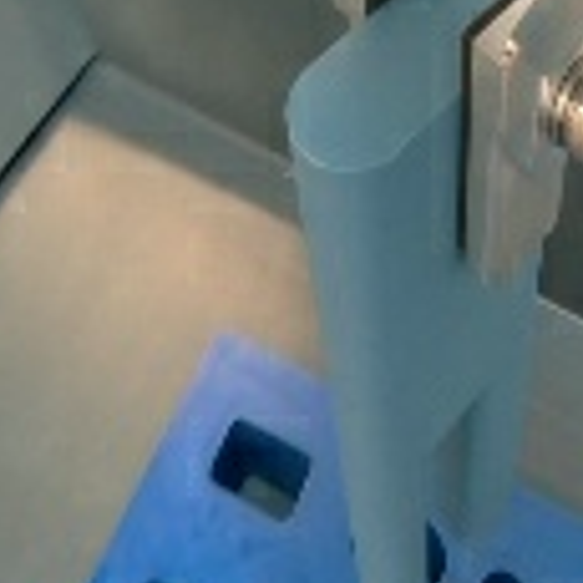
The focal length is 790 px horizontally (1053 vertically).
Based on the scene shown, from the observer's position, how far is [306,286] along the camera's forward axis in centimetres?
48.3

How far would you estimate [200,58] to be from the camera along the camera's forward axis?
0.53 m

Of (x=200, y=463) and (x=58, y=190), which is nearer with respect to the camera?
(x=200, y=463)

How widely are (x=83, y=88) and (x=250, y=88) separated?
124 millimetres

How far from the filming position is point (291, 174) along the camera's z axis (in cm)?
52.2

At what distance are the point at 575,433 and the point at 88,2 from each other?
1.243 ft

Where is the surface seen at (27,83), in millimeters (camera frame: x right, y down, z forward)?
(-167, -100, 546)

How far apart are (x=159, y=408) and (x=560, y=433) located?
22.4 cm

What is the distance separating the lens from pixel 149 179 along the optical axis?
527 mm

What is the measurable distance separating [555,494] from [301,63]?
241mm

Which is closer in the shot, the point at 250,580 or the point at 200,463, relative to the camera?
the point at 250,580

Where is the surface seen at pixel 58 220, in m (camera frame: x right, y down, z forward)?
(-0.141, -0.032, 0.516)

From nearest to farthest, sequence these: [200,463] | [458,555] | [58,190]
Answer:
[458,555]
[200,463]
[58,190]

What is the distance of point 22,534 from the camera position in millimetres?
428

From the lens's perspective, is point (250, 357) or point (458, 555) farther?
point (250, 357)

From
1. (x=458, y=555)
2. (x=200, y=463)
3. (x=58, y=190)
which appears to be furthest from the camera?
(x=58, y=190)

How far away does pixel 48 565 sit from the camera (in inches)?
16.50

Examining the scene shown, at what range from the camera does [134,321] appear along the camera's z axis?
1.574ft

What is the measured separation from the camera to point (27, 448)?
44.9 cm

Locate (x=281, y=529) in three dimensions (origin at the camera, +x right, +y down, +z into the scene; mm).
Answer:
(-4, 82, 365)

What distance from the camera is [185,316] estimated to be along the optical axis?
0.48m

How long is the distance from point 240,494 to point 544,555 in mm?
159

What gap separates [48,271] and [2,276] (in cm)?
2.6
